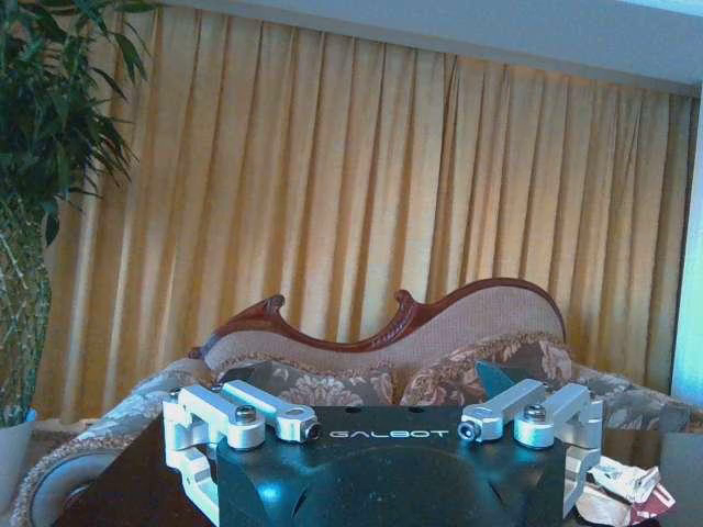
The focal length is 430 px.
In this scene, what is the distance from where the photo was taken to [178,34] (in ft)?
7.583

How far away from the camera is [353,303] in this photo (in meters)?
2.452

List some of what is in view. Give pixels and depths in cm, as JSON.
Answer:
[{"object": "potted plant", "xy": [44, 166], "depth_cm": 159.8}, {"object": "crumpled wad", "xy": [615, 488], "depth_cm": 49.7}, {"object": "sofa", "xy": [386, 351], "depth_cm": 191.2}]

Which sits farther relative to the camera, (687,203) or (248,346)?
(687,203)

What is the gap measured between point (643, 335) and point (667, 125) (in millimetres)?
1335

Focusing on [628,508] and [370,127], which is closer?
[628,508]

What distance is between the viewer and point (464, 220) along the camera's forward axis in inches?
100.39

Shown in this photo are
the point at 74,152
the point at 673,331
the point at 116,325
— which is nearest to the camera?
the point at 74,152

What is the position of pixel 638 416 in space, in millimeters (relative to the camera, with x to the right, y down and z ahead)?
(835, 433, 1250)

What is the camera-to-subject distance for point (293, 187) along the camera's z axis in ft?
7.871

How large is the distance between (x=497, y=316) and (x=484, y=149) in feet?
3.716

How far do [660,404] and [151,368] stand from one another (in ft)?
7.357

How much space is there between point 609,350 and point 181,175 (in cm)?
274.3

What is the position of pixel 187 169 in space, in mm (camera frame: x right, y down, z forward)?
(-893, -534, 2326)

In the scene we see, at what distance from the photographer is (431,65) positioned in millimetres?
2486

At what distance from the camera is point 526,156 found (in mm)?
2607

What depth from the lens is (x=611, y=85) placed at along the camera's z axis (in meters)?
2.674

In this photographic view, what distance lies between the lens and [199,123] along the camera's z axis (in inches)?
91.75
